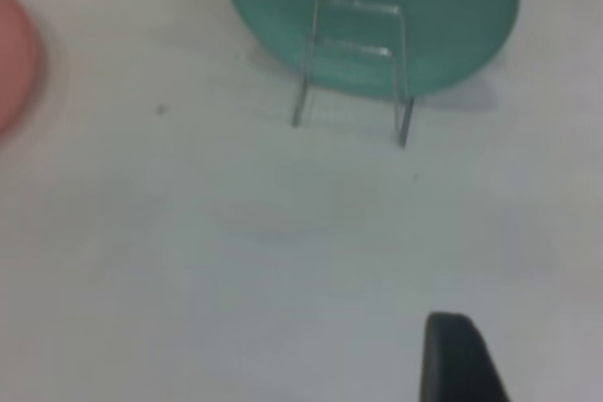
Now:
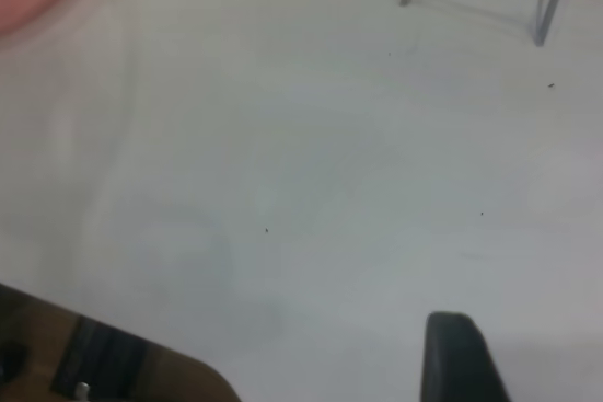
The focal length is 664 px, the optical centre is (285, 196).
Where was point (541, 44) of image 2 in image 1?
[403, 149]
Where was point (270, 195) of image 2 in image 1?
[196, 285]
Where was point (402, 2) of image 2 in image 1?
[293, 124]
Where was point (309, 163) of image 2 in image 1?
[228, 255]
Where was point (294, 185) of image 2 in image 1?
[217, 274]
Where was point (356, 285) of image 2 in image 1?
[278, 353]
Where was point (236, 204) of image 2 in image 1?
[166, 295]
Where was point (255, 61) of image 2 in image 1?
[175, 177]
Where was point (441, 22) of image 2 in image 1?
[325, 137]
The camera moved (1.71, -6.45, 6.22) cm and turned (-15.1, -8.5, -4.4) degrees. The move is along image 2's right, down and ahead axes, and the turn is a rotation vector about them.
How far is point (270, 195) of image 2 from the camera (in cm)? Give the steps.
Same point in image 1: (196, 285)
Lens distortion: small
Corrected for the turn = (196, 285) rotated by (15.1, 8.5, 4.4) degrees = (296, 106)
Parallax in y = 106 - 195 = -89 px
Pixels from centre = 106 - 196 = -90 px
Depth = (focal length × move down - pixels from centre × move ahead) / parallax = (664 × (-6.45) - (-90) × 6.22) / (-89) = (-4282.8 - (-559.8)) / (-89) = -3723 / (-89) = 41.8 cm
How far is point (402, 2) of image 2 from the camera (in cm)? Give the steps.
Same point in image 1: (293, 124)
Lens distortion: small
Corrected for the turn = (293, 124) rotated by (15.1, 8.5, 4.4) degrees = (410, -60)
Parallax in y = -60 - 2 = -62 px
Pixels from centre = -60 - 196 = -256 px
Depth = (focal length × move down - pixels from centre × move ahead) / parallax = (664 × (-6.45) - (-256) × 6.22) / (-62) = (-4282.8 - (-1592.32)) / (-62) = -2690.48 / (-62) = 43.4 cm
